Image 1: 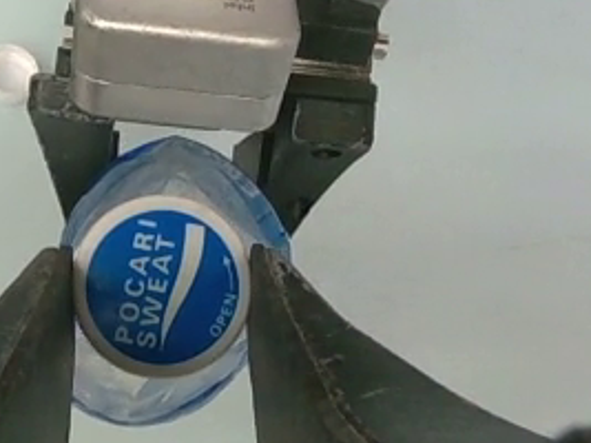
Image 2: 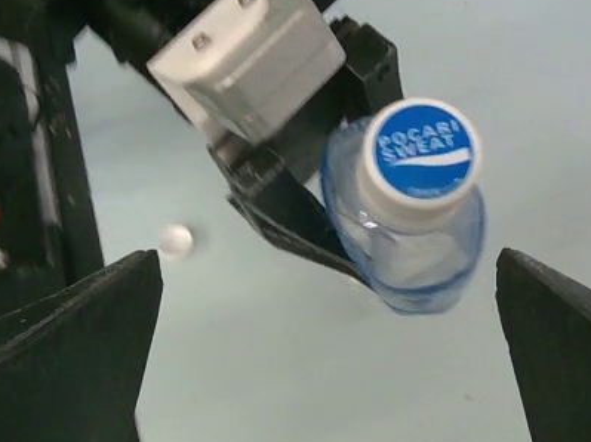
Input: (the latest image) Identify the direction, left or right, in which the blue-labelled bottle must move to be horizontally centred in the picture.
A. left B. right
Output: A. left
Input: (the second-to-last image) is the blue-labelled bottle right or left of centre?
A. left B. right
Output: A. left
